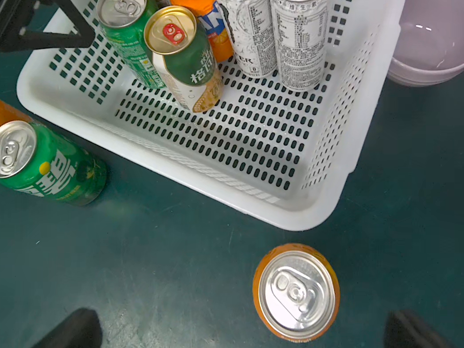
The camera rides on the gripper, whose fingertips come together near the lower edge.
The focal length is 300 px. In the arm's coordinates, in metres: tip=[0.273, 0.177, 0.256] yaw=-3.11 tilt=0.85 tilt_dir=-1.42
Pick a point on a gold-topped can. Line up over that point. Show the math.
Gold-topped can: at (175, 34)
Going straight down, the gripper lands at: (260, 305)
Error right in the image: about -0.079 m
Error up in the image: about 0.227 m
Image right, in the arm's axes = (cos(yaw), sin(yaw)) = (cos(-3.11), sin(-3.11)) = (-1.000, -0.032)
Image up, in the arm's axes = (-sin(yaw), cos(yaw)) = (0.032, -1.000)
Move = error right * image right + error up * image up = -0.079 * (-1.000, -0.032) + 0.227 * (0.032, -1.000) = (0.086, -0.224) m
Goal = tip + move = (0.273, 0.177) + (0.086, -0.224) = (0.359, -0.047) m
Distance to move = sqrt(0.086^2 + (-0.224)^2) = 0.240 m
Lined up to begin with (within 0.02 m)? 0.240 >= 0.02, so no
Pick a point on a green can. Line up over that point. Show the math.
Green can: at (33, 159)
Going straight down, the gripper lands at: (260, 305)
Error right in the image: about -0.214 m
Error up in the image: about 0.114 m
Image right, in the arm's axes = (cos(yaw), sin(yaw)) = (cos(-3.11), sin(-3.11)) = (-1.000, -0.032)
Image up, in the arm's axes = (-sin(yaw), cos(yaw)) = (0.032, -1.000)
Move = error right * image right + error up * image up = -0.214 * (-1.000, -0.032) + 0.114 * (0.032, -1.000) = (0.218, -0.107) m
Goal = tip + move = (0.273, 0.177) + (0.218, -0.107) = (0.491, 0.070) m
Distance to move = sqrt(0.218^2 + (-0.107)^2) = 0.243 m
Lined up to begin with (within 0.02 m)? 0.243 >= 0.02, so no
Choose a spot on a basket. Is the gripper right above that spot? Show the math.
Basket: at (267, 152)
Going straight down, the gripper lands at: (260, 305)
Error right in the image: about 0.006 m
Error up in the image: about 0.156 m
Image right, in the arm's axes = (cos(yaw), sin(yaw)) = (cos(-3.11), sin(-3.11)) = (-1.000, -0.032)
Image up, in the arm's axes = (-sin(yaw), cos(yaw)) = (0.032, -1.000)
Move = error right * image right + error up * image up = 0.006 * (-1.000, -0.032) + 0.156 * (0.032, -1.000) = (-0.001, -0.156) m
Goal = tip + move = (0.273, 0.177) + (-0.001, -0.156) = (0.272, 0.021) m
Distance to move = sqrt((-0.001)^2 + (-0.156)^2) = 0.156 m
Lined up (within 0.02 m)? 0.156 >= 0.02, so no
